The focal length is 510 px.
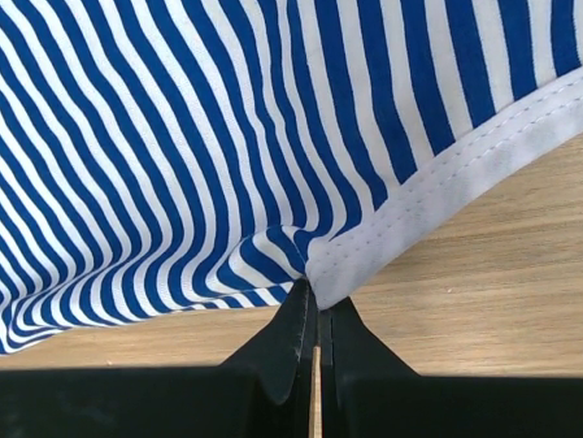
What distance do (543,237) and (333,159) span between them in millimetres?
63

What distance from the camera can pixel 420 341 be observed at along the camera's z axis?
0.538ft

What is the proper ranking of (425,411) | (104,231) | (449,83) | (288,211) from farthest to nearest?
(104,231) > (288,211) > (449,83) > (425,411)

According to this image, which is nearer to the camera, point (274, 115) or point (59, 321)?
point (274, 115)

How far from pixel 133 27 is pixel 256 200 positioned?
57mm

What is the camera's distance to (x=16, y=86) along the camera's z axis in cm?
15.7

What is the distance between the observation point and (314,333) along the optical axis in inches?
4.02

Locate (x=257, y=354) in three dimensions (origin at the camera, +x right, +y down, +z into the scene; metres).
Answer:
(-0.006, 0.024, 0.089)

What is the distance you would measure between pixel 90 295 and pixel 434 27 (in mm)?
144

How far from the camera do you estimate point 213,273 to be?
0.16 m

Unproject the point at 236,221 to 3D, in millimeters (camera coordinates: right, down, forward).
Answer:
(-16, 1, 158)

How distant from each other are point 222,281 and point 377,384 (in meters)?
0.13

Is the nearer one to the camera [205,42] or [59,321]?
[205,42]

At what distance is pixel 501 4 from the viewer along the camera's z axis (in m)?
0.11

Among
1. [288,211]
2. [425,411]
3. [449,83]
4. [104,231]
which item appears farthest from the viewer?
[104,231]

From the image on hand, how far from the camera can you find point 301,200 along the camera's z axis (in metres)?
0.15

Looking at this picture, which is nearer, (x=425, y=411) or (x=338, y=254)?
(x=425, y=411)

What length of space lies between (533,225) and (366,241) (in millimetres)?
48

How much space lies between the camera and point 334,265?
13.3 centimetres

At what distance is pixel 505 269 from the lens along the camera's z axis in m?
0.14

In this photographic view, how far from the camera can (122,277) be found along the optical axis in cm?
17.8

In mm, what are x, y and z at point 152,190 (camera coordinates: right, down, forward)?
(-43, -9, 162)

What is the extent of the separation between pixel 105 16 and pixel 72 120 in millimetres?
35
